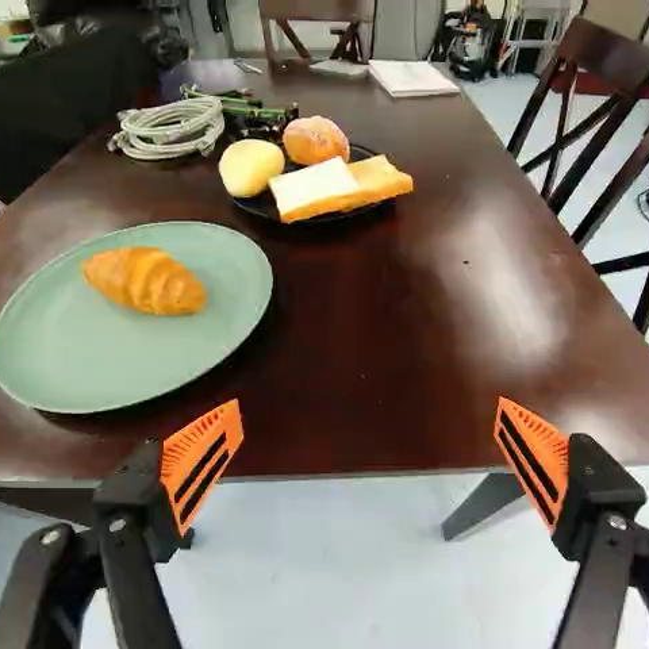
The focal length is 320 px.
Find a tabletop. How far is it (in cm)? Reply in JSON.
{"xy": [421, 298], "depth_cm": 35.3}
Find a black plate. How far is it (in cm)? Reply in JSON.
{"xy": [245, 206], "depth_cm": 44.4}
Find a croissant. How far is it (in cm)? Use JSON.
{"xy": [146, 281], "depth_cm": 30.4}
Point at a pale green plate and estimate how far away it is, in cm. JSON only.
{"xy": [68, 353], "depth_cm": 29.0}
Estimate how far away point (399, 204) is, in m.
0.47
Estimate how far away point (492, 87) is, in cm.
320.9
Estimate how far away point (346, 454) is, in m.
0.24
